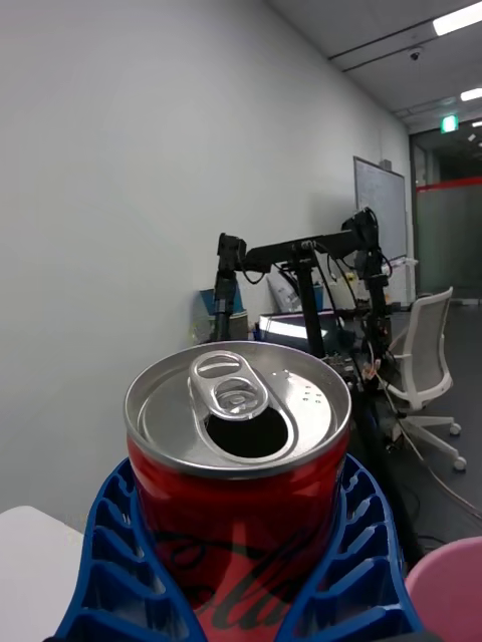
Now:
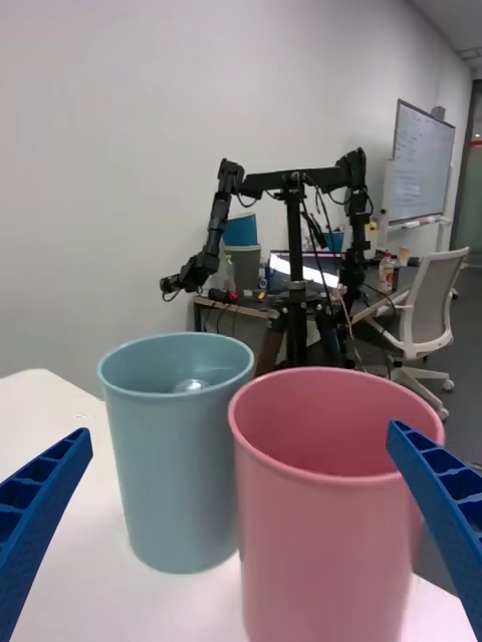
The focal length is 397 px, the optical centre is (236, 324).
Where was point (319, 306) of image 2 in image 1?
[350, 384]
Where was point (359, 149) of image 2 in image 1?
[367, 210]
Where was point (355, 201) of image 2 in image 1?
[371, 263]
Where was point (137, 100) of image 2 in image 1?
[106, 180]
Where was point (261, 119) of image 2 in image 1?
[230, 187]
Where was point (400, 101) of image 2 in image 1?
[355, 158]
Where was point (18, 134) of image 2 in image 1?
out of view
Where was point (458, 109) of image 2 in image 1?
[401, 161]
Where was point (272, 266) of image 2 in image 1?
[263, 329]
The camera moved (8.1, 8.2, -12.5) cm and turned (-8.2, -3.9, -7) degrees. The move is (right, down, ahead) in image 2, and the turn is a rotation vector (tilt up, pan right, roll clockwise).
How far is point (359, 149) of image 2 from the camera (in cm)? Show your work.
Same point in image 1: (367, 210)
Lens distortion: small
Without the rotation = (367, 210) rotated by (8.2, 3.9, 7) degrees = (423, 162)
Disparity in x = 423 − 359 = 64 px
Pixels from centre = 423 − 236 = 187 px
Depth = (focal length × move right − pixels from centre × move ahead) ÷ disparity = (397 × 8.1 − 187 × (-12.5)) ÷ 64 = (3215.7 − (-2337.5)) ÷ 64 = 5553.2 ÷ 64 = 86.8 cm
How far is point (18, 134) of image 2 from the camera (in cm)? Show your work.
Same point in image 1: out of view, so can't triangulate
Estimated depth ≈ 127.8 cm
